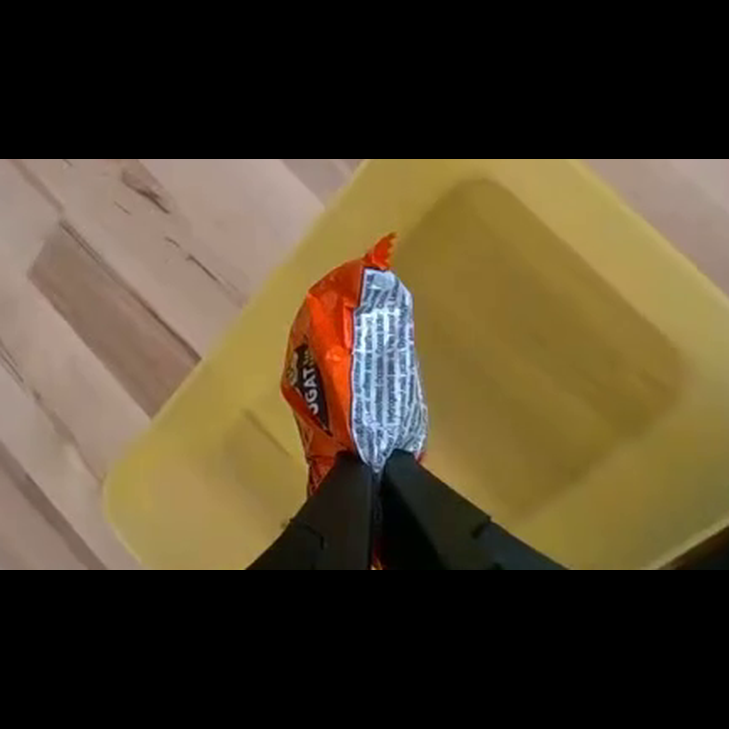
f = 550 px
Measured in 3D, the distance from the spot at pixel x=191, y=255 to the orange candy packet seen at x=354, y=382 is 16.0 centimeters.
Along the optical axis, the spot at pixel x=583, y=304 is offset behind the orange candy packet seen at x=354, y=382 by 8.9 centimeters.
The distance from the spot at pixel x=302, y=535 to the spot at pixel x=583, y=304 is 15.7 centimeters.
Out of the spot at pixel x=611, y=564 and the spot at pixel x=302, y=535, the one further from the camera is the spot at pixel x=611, y=564.
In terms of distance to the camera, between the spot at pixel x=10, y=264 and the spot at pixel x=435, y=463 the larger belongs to the spot at pixel x=10, y=264.
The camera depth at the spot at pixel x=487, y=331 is 20.6 centimeters.
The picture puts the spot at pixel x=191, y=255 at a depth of 23.7 centimeters.
